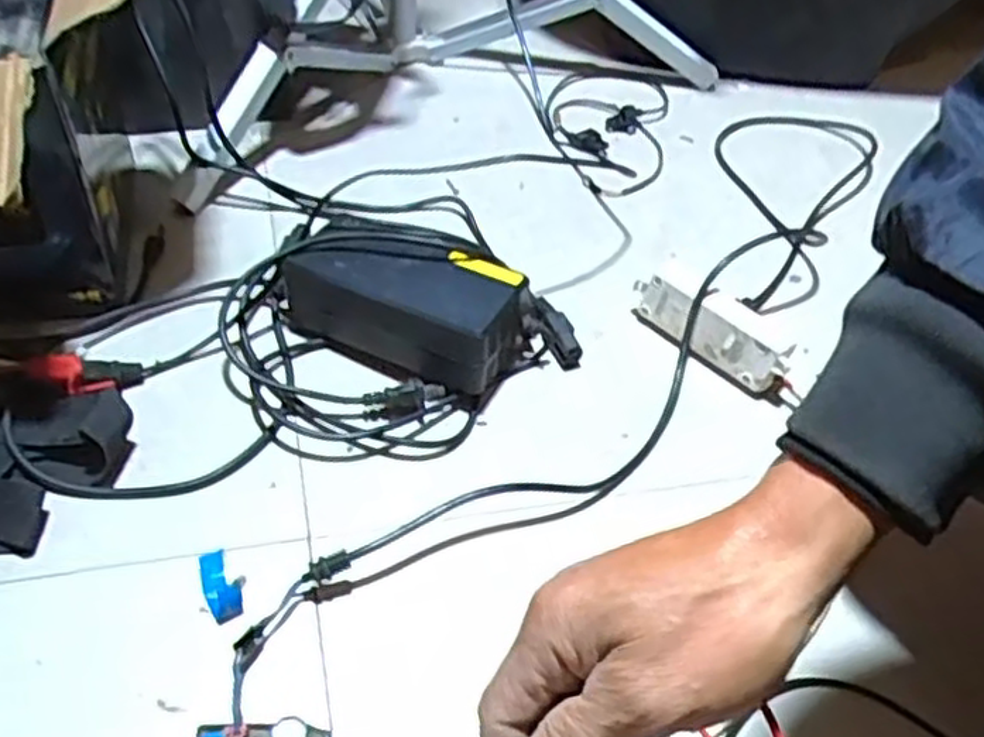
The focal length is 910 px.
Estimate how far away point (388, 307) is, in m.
0.638
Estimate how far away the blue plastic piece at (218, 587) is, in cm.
55.1
